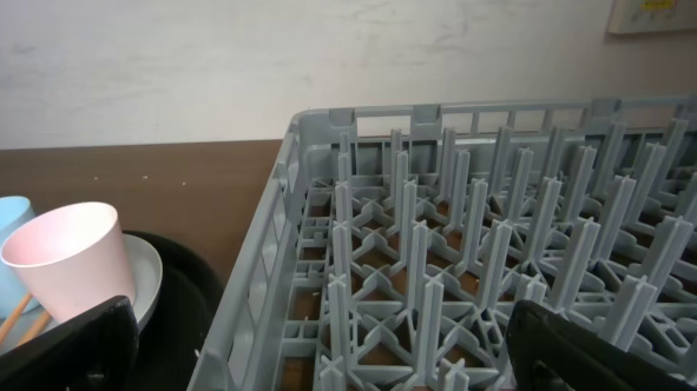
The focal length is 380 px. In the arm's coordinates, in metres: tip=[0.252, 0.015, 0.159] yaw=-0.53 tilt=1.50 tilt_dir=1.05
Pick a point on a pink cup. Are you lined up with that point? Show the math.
Pink cup: at (53, 269)
Spot straight below the gripper: below the image
Gap right in the image ≈ -0.179 m
Gap up in the image ≈ 0.119 m
Image right, in the arm's axes = (cos(yaw), sin(yaw)) = (cos(-0.53), sin(-0.53)) = (0.863, -0.506)
Image up, in the arm's axes = (-sin(yaw), cos(yaw)) = (0.506, 0.863)
Move = gap right × image right + gap up × image up = -0.179 × (0.863, -0.506) + 0.119 × (0.506, 0.863) = (-0.094, 0.193) m
New position = tip + move = (0.252, 0.015) + (-0.094, 0.193) = (0.158, 0.208) m
Length of the move = √((-0.094)² + 0.193²) = 0.215 m
Lined up (within 0.02 m)? 0.215 ≥ 0.02, so no
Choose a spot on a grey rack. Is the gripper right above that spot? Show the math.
Grey rack: at (510, 212)
Spot straight below the gripper: below the image
Gap right in the image ≈ 0.172 m
Gap up in the image ≈ 0.241 m
Image right, in the arm's axes = (cos(yaw), sin(yaw)) = (cos(-0.53), sin(-0.53)) = (0.863, -0.506)
Image up, in the arm's axes = (-sin(yaw), cos(yaw)) = (0.506, 0.863)
Move = gap right × image right + gap up × image up = 0.172 × (0.863, -0.506) + 0.241 × (0.506, 0.863) = (0.270, 0.121) m
New position = tip + move = (0.252, 0.015) + (0.270, 0.121) = (0.522, 0.136) m
Length of the move = √(0.270² + 0.121²) = 0.296 m
Lined up (within 0.02 m)? 0.296 ≥ 0.02, so no
